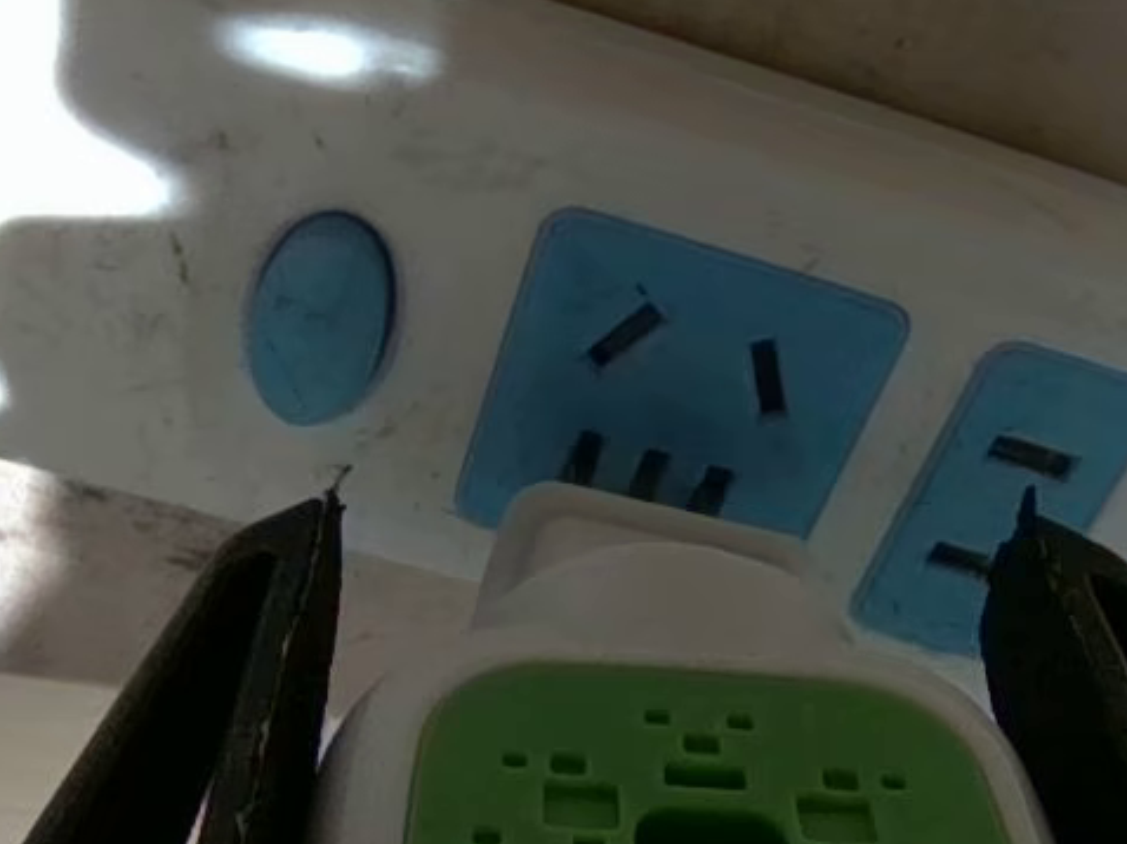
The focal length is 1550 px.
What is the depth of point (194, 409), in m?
0.157
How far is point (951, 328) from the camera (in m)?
0.146
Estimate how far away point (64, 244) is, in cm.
14.8
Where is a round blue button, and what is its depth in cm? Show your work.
Position in the image: (317, 319)
Endpoints: (318, 213), (318, 425)
Size in pixels = 425 − 213 = 212 px
Physical size ≈ 2.1 cm
Depth = focal length × physical size ÷ size in pixels = 1550 × 2.1 ÷ 212 = 15.4 cm
